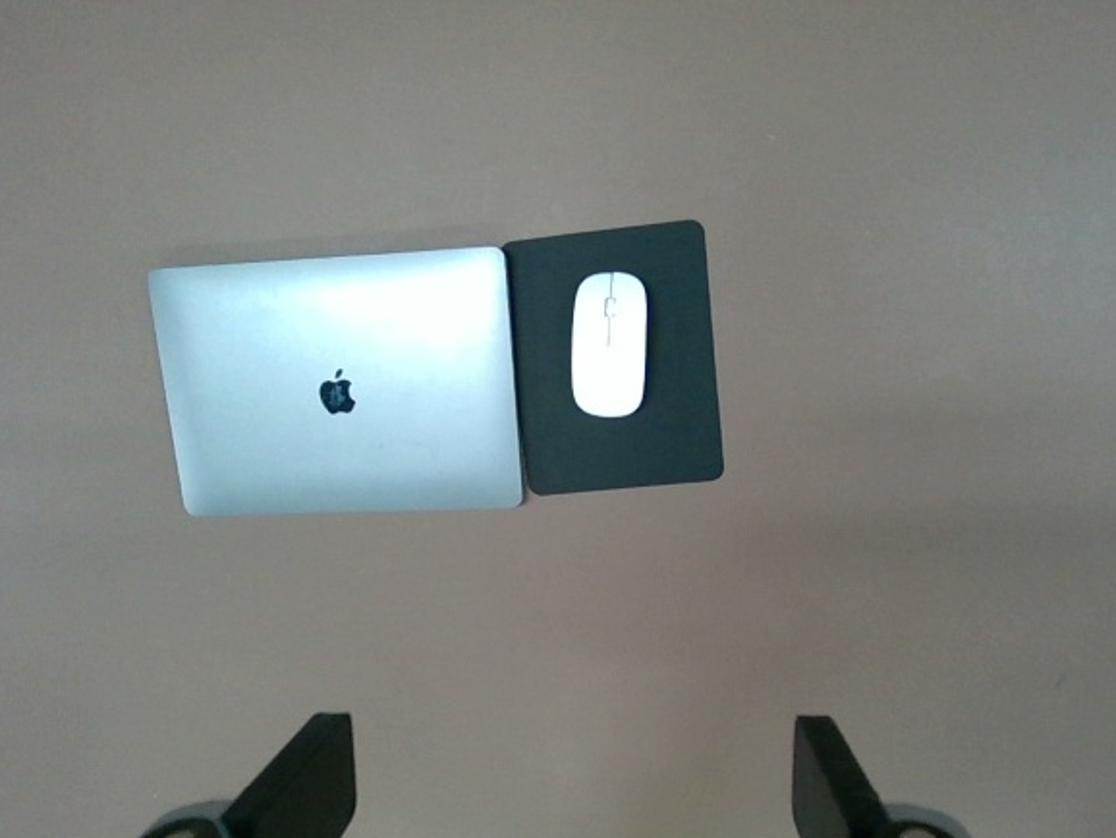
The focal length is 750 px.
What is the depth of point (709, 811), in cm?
67.6
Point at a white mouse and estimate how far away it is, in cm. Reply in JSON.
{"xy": [611, 300], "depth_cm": 58.2}
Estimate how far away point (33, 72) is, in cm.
59.8
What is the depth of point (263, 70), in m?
0.585
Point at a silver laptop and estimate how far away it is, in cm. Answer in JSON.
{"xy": [336, 385], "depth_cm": 61.8}
